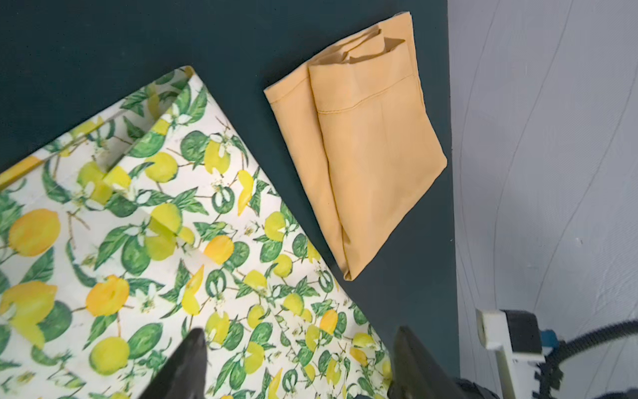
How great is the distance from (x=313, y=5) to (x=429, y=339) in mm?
437

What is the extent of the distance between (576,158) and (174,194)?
1.642 ft

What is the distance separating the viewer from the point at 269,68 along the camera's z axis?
10.71 inches

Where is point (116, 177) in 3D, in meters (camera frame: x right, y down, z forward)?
(-0.116, -0.012, 0.184)

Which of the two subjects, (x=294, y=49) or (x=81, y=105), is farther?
(x=294, y=49)

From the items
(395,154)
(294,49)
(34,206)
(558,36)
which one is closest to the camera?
(34,206)

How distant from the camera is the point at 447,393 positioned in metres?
0.08

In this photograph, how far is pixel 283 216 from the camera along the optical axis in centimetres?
26.7

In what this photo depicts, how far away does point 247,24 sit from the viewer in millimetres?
252

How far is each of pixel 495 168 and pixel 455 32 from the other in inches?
8.03

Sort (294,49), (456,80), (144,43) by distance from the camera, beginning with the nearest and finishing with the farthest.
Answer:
(144,43)
(294,49)
(456,80)

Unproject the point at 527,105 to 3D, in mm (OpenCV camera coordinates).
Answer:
(290, -126, 478)

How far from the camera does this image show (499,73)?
48.8 cm

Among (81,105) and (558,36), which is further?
(558,36)

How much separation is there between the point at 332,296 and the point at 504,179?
342mm

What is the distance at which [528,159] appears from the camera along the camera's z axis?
493 mm

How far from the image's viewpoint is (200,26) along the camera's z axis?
226 mm

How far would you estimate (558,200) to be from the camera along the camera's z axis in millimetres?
483

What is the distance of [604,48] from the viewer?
41.7 centimetres

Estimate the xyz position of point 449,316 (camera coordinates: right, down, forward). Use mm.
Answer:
(196, 162, 546)

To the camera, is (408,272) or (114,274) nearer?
(114,274)

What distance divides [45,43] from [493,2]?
537mm

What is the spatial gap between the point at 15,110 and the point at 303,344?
267 millimetres
